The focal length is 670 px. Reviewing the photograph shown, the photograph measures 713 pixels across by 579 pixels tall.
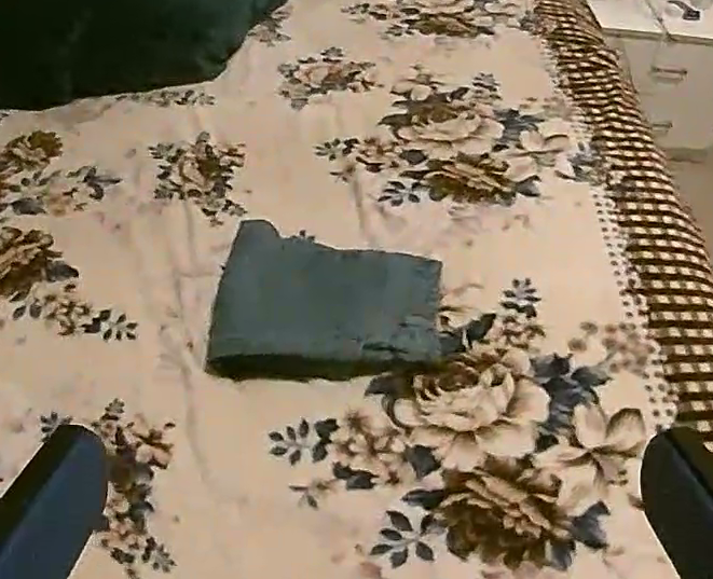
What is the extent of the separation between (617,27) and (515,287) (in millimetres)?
1049

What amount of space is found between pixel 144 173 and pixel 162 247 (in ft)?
0.660

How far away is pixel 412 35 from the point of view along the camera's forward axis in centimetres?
144.4

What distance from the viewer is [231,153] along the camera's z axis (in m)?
1.175

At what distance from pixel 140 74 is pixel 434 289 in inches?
32.39

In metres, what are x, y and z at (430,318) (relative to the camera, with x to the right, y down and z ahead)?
(0.100, 0.040, 0.894)

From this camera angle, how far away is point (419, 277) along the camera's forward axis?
93.3 centimetres

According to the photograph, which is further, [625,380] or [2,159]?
[2,159]

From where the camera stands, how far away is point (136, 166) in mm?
1160

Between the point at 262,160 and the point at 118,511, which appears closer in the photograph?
the point at 118,511

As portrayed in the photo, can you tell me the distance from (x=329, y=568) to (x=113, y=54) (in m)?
1.118

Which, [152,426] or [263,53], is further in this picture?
[263,53]

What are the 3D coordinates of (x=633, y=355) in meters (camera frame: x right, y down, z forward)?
(0.380, 0.095, 0.856)

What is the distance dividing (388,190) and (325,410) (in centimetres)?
42.2

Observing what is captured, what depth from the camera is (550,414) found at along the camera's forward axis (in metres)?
0.810

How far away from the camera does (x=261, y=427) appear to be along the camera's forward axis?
2.674 ft

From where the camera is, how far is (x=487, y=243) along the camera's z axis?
100.4 cm

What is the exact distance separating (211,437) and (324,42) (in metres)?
0.980

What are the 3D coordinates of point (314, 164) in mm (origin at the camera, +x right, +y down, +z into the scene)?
(-74, -217, 1143)

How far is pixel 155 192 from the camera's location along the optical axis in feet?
3.644

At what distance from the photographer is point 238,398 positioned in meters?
0.843
